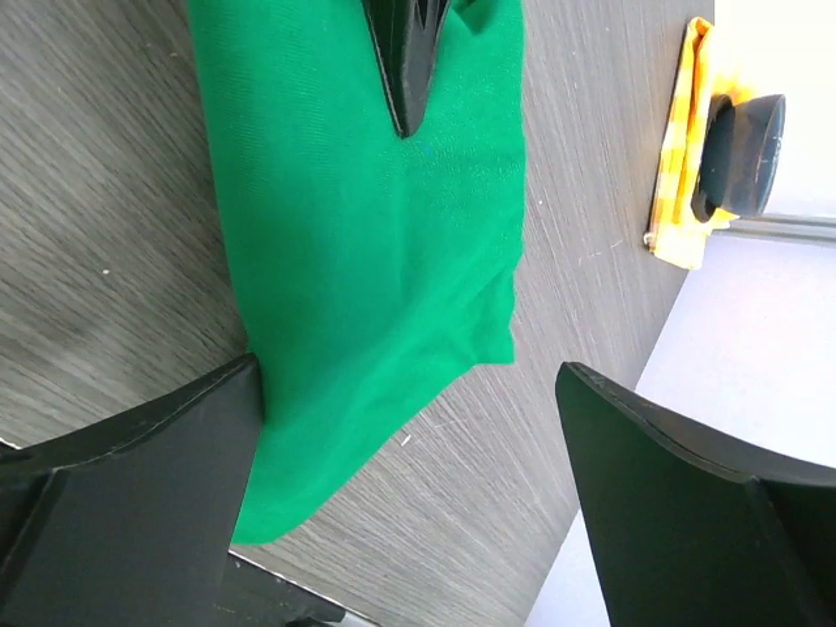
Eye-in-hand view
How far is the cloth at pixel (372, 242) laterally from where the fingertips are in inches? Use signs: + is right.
-0.6
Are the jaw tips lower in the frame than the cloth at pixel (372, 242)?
yes
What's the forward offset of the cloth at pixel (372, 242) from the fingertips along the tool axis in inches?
2.4
